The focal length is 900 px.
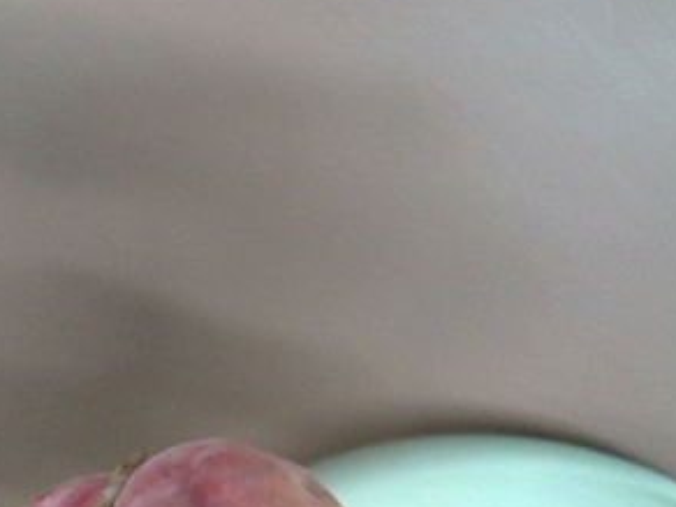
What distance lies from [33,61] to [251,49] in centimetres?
6.8

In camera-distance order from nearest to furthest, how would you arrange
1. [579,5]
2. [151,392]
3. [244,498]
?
[244,498]
[579,5]
[151,392]

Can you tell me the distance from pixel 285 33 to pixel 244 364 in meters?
0.102

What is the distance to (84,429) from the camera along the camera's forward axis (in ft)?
0.954

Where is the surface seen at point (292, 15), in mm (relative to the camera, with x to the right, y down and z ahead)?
(-14, -69, 265)

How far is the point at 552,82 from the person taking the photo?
26.4cm

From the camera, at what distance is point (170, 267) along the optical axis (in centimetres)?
28.0

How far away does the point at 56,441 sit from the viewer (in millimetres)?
292

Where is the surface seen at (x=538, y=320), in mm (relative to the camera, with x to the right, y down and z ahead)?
(59, 20, 276)

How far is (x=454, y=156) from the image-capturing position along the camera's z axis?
269 millimetres

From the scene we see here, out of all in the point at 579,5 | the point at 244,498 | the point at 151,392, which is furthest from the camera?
the point at 151,392

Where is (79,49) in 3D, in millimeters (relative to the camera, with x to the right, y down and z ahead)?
(-79, -62, 269)

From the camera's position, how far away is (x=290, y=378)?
28.4cm

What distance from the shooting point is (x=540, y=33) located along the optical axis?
0.862ft

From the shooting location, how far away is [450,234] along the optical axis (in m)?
0.273

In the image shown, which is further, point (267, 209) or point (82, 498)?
point (267, 209)

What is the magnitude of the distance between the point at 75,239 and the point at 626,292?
16.8 cm

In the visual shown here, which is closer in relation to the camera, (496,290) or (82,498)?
(82,498)

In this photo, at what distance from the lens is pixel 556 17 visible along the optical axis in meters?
0.262

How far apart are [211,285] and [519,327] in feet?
0.309

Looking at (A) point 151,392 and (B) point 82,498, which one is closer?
(B) point 82,498

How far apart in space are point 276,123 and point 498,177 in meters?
0.067

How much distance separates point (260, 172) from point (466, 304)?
0.074 meters
